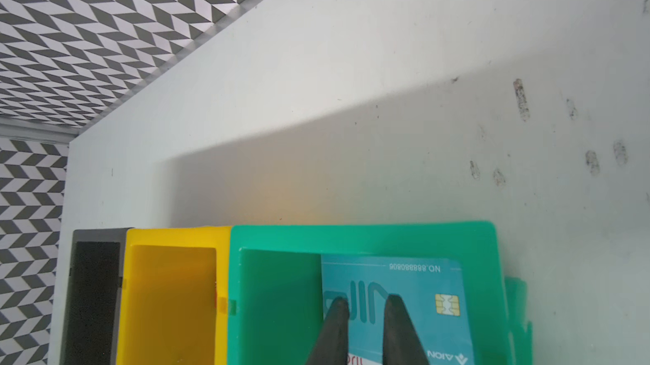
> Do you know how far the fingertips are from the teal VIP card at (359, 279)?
68 millimeters.
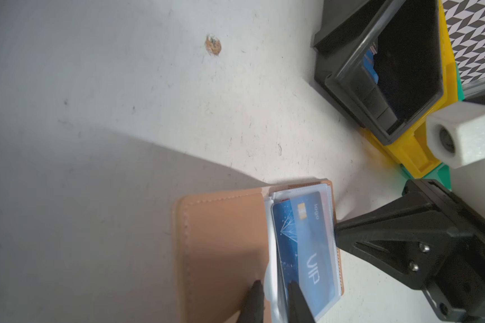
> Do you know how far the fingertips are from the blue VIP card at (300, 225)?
61 millimeters.
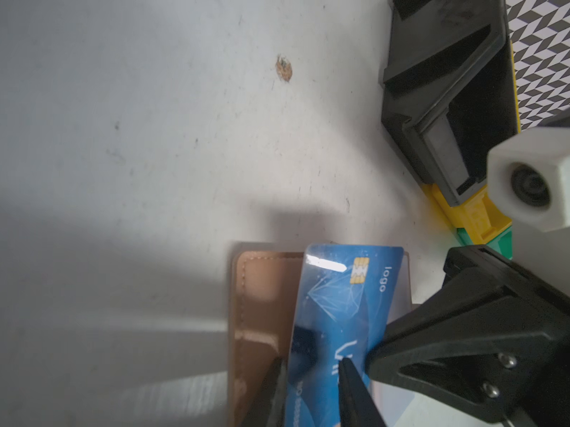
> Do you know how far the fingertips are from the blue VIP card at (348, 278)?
37 millimeters.
